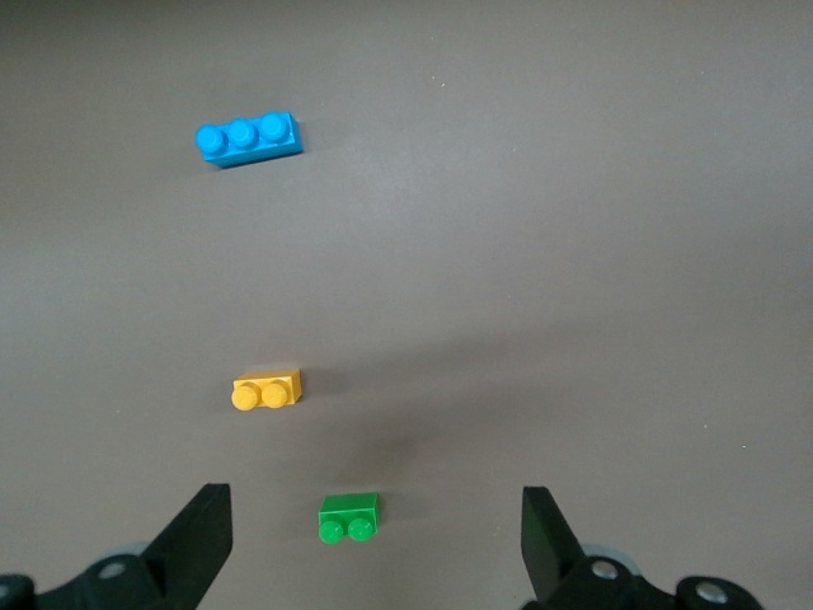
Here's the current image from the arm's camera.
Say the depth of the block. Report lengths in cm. 50.5cm
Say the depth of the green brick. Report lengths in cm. 53.1cm
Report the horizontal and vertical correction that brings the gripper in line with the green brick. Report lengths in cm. 5.6cm left and 19.2cm down
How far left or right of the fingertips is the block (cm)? 13.7cm left
